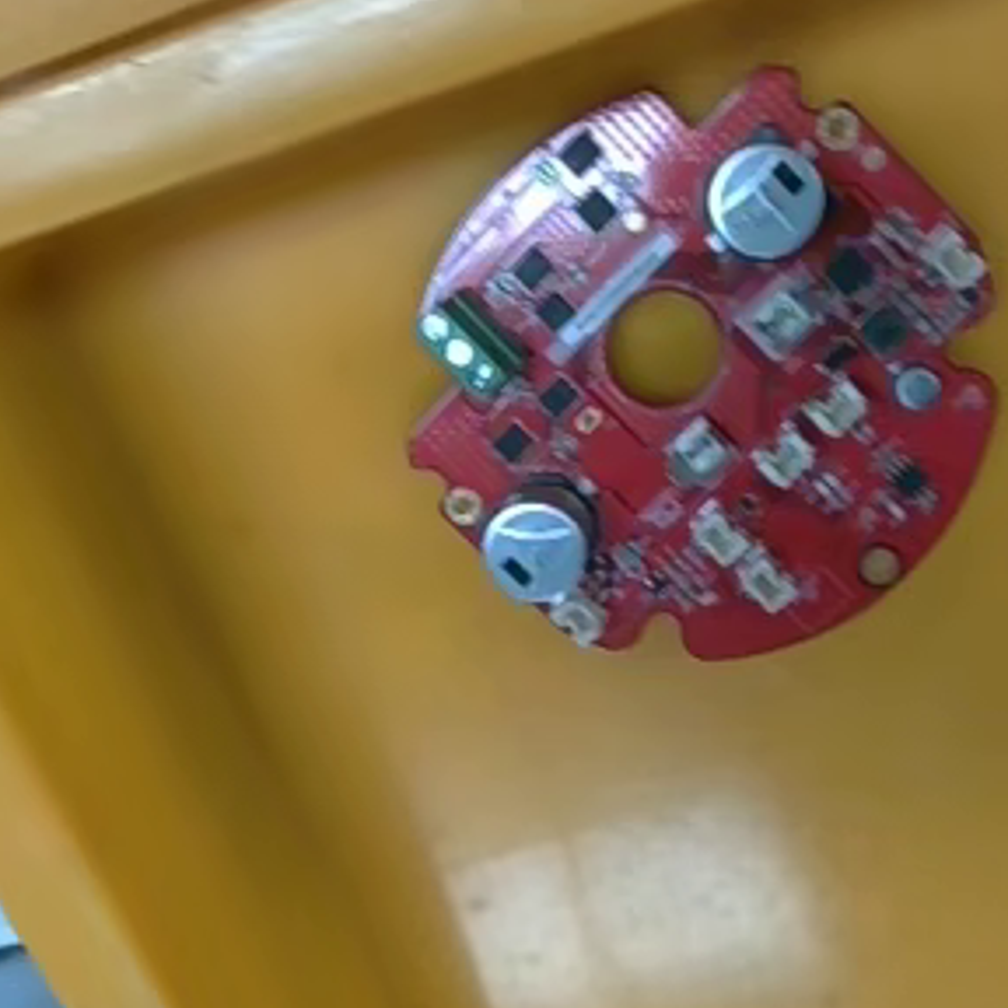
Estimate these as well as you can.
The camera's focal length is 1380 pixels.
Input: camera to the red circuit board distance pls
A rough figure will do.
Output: 214 mm.
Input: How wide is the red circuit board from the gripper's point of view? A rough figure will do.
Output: 91 mm.
